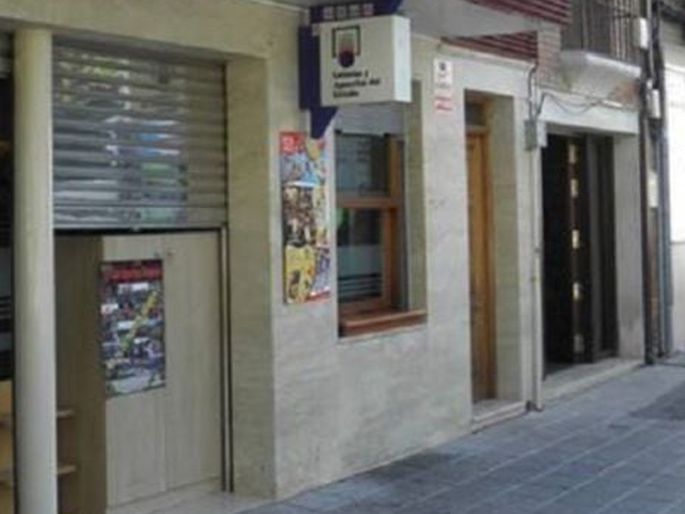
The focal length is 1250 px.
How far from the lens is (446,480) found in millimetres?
8238

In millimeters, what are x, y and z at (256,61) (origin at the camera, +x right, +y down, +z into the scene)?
(-522, -1185, 7488)

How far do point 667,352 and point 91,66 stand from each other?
352 inches

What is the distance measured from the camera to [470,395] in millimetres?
9789

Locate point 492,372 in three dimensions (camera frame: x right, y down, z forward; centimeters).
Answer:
(128, 97, 1092)

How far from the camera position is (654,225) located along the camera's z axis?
13.7 m

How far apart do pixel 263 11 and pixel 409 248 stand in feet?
8.39

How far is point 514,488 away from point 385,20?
304cm

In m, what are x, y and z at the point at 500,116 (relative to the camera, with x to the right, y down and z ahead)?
(1.35, -1.21, 10.70)

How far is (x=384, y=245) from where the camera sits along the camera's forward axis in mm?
9340

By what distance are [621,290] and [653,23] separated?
290cm

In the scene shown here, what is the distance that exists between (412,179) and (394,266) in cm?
67

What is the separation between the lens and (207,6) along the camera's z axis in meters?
7.00

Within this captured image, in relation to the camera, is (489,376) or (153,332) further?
(489,376)

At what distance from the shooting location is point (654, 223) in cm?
1372

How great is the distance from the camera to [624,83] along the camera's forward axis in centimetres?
1305

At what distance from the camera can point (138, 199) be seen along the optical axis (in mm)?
7101

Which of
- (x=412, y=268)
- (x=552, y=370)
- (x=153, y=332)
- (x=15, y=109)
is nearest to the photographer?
(x=15, y=109)

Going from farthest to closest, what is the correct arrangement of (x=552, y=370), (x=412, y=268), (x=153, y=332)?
1. (x=552, y=370)
2. (x=412, y=268)
3. (x=153, y=332)

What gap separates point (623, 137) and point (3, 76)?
8.63 m

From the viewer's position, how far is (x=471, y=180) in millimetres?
10834

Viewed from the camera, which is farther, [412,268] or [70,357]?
[412,268]
